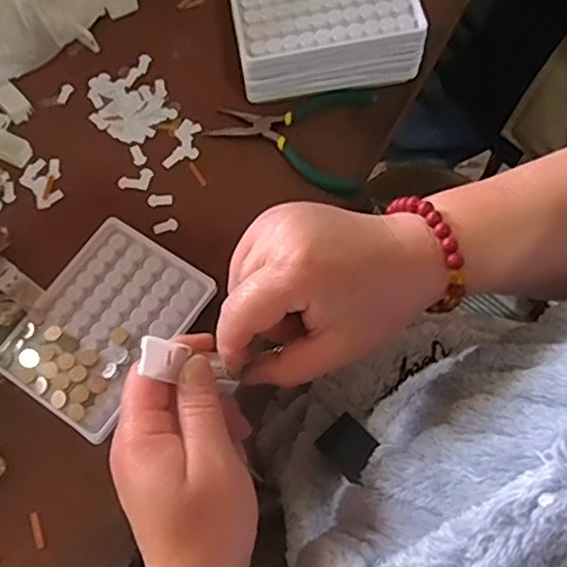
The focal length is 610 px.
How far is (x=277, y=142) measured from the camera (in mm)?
467

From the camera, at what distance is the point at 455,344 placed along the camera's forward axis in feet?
1.58

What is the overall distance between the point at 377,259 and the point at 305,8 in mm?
267

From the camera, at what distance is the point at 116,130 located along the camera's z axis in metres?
0.48

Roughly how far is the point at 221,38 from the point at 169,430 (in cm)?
35.3

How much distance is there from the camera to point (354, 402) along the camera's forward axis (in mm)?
452

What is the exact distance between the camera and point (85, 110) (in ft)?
1.59

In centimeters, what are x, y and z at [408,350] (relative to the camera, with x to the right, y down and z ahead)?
(9.6, 5.3, 46.8)

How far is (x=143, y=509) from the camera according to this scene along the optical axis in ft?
0.82

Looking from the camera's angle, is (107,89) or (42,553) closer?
(42,553)

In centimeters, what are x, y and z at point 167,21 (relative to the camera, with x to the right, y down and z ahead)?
(-9.6, -21.3, 52.1)

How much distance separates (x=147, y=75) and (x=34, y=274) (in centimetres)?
18.6

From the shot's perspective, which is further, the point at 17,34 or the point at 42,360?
the point at 17,34

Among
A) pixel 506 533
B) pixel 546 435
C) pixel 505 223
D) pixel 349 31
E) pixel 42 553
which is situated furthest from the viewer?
pixel 349 31

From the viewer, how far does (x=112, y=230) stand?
1.411 feet

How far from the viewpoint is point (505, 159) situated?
0.89 metres

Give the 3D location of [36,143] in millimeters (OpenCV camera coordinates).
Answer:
(-189, -105, 470)

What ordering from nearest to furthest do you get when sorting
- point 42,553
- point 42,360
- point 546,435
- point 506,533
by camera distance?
point 506,533 → point 546,435 → point 42,553 → point 42,360

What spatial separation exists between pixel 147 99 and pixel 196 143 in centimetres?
5.7

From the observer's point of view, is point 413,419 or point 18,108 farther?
point 18,108

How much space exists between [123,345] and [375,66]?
273 mm

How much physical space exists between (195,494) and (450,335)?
0.967 ft

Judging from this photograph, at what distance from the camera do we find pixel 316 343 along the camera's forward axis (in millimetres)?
290
